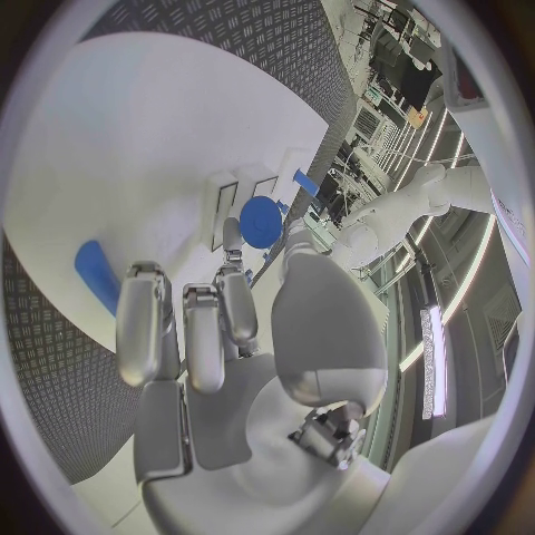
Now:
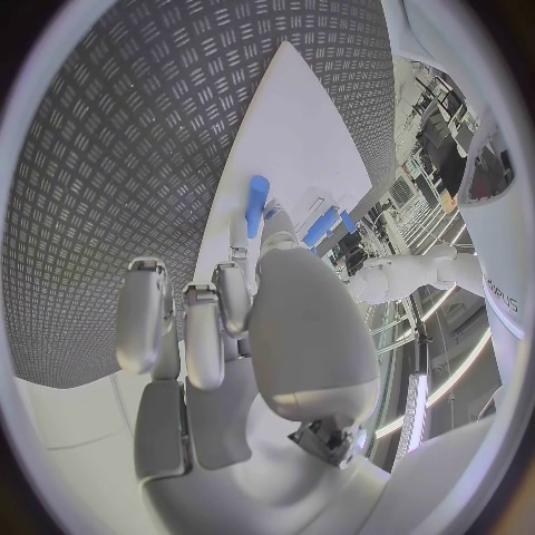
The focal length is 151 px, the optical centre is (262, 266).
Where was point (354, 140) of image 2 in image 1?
[256, 63]
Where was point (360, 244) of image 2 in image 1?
[338, 190]
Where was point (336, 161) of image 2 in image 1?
[231, 112]
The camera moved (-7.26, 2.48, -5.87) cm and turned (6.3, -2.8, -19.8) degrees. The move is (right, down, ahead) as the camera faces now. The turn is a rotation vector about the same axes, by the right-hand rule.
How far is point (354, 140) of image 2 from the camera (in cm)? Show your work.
In image 1: (256, 63)
Lens distortion: too large to triangulate
Depth by eye: about 13.0 cm
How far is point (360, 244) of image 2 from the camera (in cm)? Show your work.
In image 1: (338, 190)
Lens distortion: too large to triangulate
Depth by eye: about 149.2 cm
